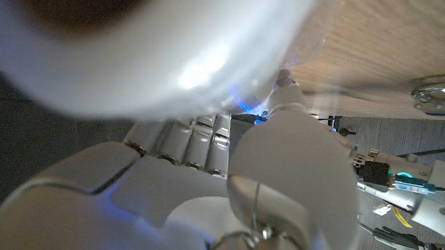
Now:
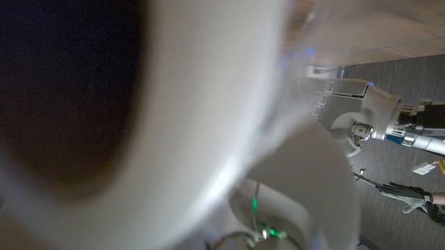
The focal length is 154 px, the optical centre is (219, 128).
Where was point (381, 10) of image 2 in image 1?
[346, 94]
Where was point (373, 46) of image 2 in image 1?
[350, 109]
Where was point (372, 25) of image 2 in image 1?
[343, 99]
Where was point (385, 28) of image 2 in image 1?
[355, 102]
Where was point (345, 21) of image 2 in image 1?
[320, 96]
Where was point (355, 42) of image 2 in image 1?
[333, 105]
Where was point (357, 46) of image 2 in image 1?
[336, 108]
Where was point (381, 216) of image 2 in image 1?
out of view
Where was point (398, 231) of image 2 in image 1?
out of view
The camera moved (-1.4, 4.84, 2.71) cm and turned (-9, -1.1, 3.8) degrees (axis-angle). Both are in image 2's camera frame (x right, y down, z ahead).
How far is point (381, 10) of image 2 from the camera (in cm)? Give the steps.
Same point in image 1: (346, 94)
Lens distortion: small, but non-square pixels can throw off triangulation
Estimated depth ~ 22.6 cm
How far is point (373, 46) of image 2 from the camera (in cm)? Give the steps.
Same point in image 1: (350, 109)
Lens distortion: small, but non-square pixels can throw off triangulation
Estimated depth ~ 39.1 cm
